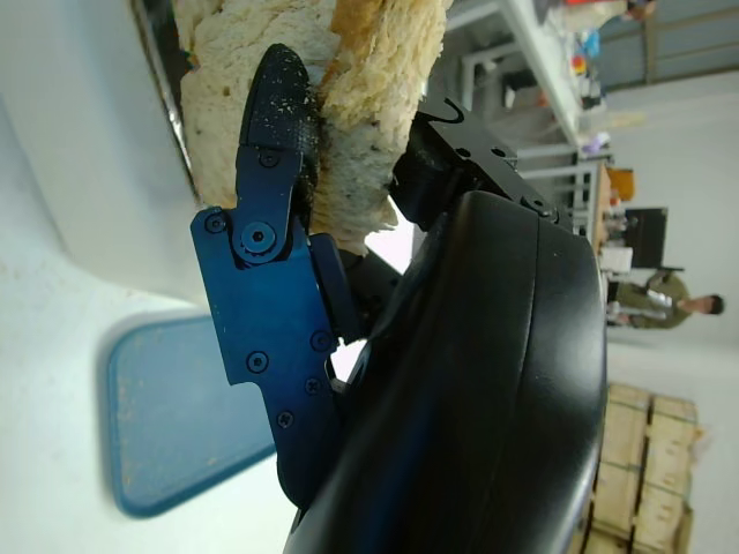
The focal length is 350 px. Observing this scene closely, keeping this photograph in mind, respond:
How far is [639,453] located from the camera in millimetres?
2545

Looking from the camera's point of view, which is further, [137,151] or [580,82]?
[580,82]

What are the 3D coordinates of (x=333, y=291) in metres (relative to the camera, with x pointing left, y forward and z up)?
(0.005, 0.076, -0.005)

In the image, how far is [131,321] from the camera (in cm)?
27.7

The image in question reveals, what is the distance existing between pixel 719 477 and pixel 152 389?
376.6 centimetres

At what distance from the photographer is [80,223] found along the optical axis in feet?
0.65

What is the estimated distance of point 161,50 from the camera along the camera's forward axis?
134 millimetres

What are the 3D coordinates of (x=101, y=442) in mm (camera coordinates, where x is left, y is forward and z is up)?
(199, 266, -134)

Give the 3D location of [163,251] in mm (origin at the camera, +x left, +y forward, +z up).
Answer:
(81, 144, 8)

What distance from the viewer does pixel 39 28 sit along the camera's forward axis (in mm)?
134

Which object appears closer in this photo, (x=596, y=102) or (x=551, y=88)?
(x=551, y=88)

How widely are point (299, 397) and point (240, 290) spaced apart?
25 millimetres

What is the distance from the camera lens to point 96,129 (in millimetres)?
133

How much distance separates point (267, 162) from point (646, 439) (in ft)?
11.57

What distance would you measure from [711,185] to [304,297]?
16.266ft

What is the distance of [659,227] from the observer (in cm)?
340.2

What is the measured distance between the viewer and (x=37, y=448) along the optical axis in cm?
23.6

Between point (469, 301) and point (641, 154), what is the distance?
5.05 meters

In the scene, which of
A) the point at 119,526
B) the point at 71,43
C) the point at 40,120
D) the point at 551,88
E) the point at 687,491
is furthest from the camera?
the point at 687,491

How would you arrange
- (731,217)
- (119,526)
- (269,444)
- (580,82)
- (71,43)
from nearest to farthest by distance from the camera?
(71,43) → (119,526) → (269,444) → (580,82) → (731,217)

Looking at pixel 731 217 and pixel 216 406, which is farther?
pixel 731 217

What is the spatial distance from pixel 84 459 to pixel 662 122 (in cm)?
526.9

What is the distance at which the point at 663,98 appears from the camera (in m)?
3.74
